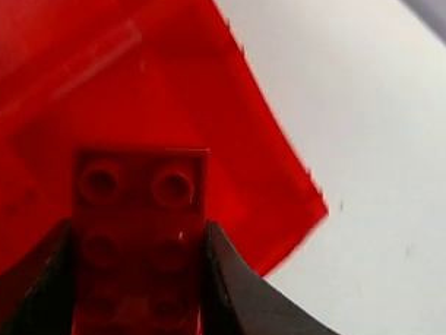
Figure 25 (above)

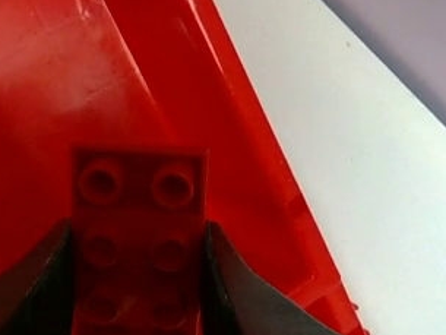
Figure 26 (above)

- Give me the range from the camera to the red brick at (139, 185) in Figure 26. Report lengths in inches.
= 5.0
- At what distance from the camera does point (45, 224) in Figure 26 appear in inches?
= 9.4
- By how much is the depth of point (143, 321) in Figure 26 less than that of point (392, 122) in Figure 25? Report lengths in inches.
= 11.2
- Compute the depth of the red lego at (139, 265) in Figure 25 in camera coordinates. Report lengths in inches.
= 5.2
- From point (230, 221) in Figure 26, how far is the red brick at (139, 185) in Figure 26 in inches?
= 4.7
